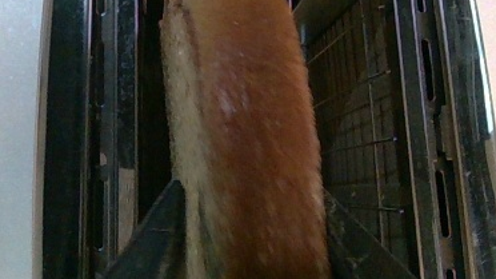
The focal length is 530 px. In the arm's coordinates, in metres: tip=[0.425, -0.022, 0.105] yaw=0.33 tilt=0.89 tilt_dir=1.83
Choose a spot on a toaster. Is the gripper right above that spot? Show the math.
Toaster: pixel (76, 90)
Spot straight below the gripper: (244, 201)
Gap right in the picture ≈ -0.044 m
Gap up in the picture ≈ 0.042 m
Picture right, in the arm's axes = (cos(yaw), sin(yaw)) = (cos(0.33), sin(0.33)) = (0.946, 0.324)
Picture up, in the arm's axes = (-sin(yaw), cos(yaw)) = (-0.324, 0.946)
Move = gap right × picture right + gap up × picture up = -0.044 × (0.946, 0.324) + 0.042 × (-0.324, 0.946) = (-0.055, 0.025) m
Goal = tip + move = (0.425, -0.022) + (-0.055, 0.025) = (0.370, 0.003) m
Length of the move = √((-0.055)² + 0.025²) = 0.060 m
Lined up (within 0.02 m)? 0.060 ≥ 0.02, so no
